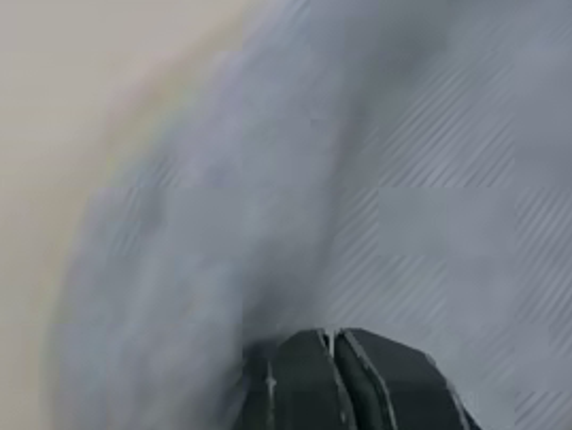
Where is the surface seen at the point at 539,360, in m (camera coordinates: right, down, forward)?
(0.033, 0.019, 0.111)

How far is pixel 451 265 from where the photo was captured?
0.373 ft

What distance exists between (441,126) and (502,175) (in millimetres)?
11

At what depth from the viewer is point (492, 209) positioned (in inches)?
4.72

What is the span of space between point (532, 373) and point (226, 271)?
4.5cm

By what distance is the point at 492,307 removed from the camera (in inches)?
4.42

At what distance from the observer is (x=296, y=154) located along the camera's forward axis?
10.8cm

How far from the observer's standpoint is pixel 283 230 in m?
0.10

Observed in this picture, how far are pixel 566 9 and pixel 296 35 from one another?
0.05 meters

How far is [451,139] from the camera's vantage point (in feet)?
0.41

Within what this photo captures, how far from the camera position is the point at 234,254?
0.315ft

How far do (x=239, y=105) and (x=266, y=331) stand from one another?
0.03 metres

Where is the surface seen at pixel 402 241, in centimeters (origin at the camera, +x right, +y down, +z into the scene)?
(1.6, 0.4, 11.3)

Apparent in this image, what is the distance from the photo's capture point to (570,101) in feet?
0.44

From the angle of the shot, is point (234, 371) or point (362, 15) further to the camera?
point (362, 15)

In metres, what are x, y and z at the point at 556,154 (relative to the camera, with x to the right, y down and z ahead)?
(0.040, -0.009, 0.127)

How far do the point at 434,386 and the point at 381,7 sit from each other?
0.231 feet

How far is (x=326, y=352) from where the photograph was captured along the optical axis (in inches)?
3.14
